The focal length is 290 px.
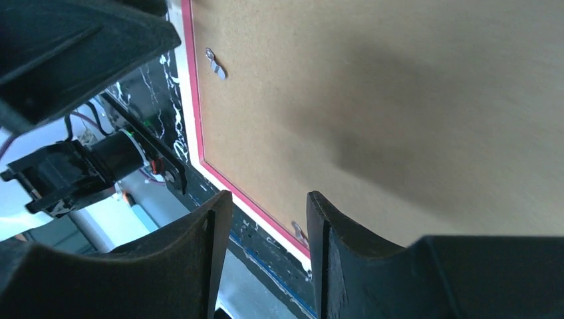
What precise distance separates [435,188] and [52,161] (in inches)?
15.95

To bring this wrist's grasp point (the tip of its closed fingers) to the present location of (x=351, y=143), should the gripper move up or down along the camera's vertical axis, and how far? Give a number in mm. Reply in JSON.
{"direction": "up", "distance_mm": 28}

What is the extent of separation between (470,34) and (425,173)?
59 millimetres

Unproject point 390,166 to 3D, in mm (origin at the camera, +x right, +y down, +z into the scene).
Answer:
(52, 2, 139)

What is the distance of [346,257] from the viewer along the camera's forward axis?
0.066m

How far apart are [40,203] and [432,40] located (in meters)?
0.404

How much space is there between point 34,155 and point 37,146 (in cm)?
7.5

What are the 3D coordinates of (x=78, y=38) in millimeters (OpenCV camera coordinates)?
(-89, -54, 125)

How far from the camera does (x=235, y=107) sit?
20.2 cm

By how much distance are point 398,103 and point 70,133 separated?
43.8 cm

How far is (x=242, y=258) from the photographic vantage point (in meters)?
0.415

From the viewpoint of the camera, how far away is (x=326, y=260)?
0.092 metres

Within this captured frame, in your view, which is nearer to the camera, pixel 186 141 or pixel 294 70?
pixel 294 70

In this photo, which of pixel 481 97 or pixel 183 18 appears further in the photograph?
pixel 183 18

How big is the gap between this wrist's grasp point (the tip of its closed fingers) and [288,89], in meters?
0.059

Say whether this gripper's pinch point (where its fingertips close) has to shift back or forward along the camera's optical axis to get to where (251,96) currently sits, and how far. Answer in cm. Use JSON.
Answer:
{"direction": "forward", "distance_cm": 3.3}

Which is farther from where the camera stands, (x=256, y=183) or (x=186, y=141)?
(x=186, y=141)

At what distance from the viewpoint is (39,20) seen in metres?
0.117

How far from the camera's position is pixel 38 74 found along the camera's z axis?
12.8 cm

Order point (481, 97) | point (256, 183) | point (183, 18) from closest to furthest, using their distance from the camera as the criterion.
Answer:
point (481, 97) → point (183, 18) → point (256, 183)

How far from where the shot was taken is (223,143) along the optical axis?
241mm

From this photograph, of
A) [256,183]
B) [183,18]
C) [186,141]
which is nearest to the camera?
[183,18]

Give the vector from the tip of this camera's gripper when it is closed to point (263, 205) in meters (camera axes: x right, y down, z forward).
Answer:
(-0.009, 0.019, 0.102)

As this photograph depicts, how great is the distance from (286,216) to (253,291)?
303 millimetres

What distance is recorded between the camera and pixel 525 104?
9.1 centimetres

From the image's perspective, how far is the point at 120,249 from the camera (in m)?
0.073

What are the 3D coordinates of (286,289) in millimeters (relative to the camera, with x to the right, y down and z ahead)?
(5, 161, 366)
